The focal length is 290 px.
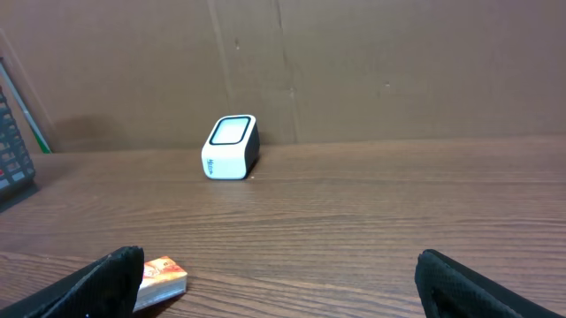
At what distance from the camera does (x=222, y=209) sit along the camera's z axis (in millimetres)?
459

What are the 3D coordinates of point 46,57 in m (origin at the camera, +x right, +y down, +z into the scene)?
(-0.606, -0.259, 0.735)

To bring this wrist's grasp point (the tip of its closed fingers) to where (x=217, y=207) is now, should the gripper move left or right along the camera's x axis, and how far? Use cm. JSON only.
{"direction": "left", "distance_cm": 10.3}

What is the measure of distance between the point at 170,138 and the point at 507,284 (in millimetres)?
714

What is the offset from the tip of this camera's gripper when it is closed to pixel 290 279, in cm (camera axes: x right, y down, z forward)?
(1.1, 9.9, 22.0)

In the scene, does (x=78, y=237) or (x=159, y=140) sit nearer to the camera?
(x=78, y=237)

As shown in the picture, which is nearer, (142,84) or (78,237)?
(78,237)

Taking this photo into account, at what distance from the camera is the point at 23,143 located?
59.6 centimetres

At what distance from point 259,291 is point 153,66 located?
22.64 inches

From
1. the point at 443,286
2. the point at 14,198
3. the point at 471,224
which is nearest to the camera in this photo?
the point at 443,286

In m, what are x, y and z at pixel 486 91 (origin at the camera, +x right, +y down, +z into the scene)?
(0.371, -0.120, 0.511)

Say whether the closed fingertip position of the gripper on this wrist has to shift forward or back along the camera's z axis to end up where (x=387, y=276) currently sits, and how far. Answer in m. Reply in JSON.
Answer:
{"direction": "forward", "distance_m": 0.205}

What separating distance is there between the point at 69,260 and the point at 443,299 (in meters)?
0.485

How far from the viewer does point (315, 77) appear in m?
0.581

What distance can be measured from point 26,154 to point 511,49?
95.1 centimetres

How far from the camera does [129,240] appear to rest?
422mm

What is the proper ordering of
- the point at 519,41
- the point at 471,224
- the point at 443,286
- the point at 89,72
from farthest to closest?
the point at 89,72 > the point at 519,41 > the point at 471,224 > the point at 443,286

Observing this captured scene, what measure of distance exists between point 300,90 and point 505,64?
1.191 feet

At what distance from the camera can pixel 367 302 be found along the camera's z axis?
10.86 inches

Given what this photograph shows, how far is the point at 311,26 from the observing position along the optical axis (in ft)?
1.771

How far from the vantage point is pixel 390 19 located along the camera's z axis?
50.2 cm

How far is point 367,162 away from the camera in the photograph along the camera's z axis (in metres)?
0.526

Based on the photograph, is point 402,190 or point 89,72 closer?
point 402,190

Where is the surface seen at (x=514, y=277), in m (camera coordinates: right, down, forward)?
(0.226, 0.116, 0.275)

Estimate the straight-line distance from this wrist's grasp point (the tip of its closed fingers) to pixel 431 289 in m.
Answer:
0.047

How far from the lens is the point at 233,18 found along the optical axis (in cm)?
57.0

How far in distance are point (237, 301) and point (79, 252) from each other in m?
0.276
